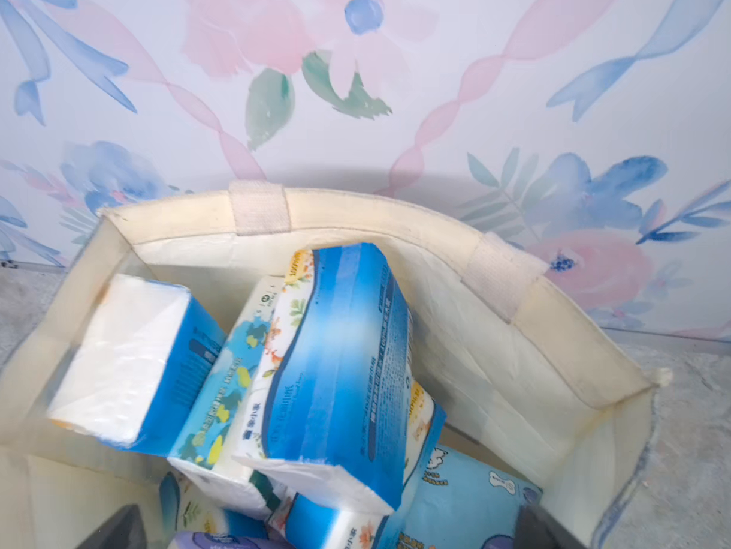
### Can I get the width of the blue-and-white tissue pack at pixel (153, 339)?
It's about 0.076 meters across.

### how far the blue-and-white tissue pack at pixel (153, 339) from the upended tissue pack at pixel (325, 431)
Roughly 0.124 meters.

